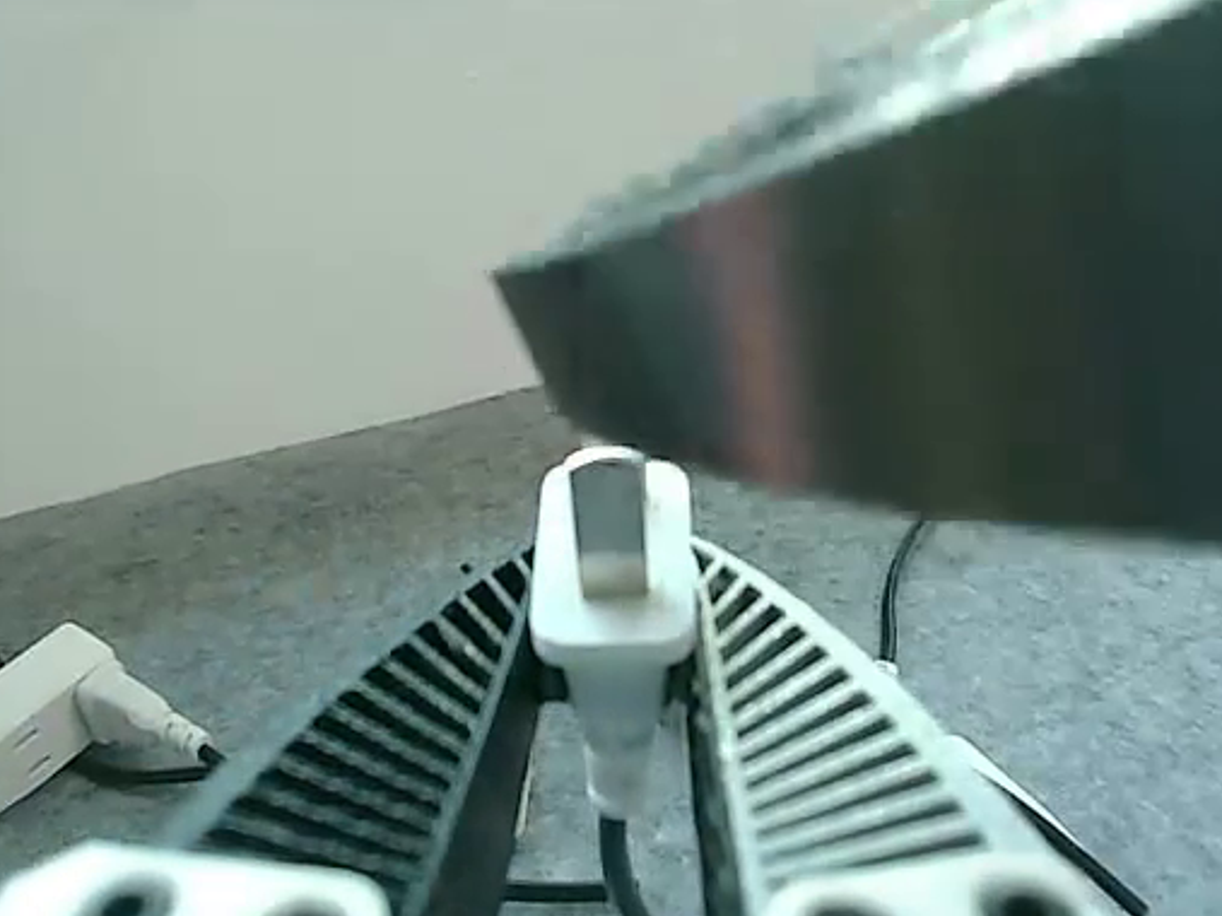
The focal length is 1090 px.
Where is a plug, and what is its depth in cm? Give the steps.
Position in the image: (613, 586)
Opposite edges: (531, 632), (695, 632)
Size in pixels = 695 - 531 = 164 px
True size ≈ 1.6 cm
Depth = focal length × true size / size in pixels = 1090 × 1.6 / 164 = 10.6 cm
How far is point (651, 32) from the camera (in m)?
0.553
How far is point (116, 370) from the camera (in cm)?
46.0
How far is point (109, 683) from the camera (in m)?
0.321
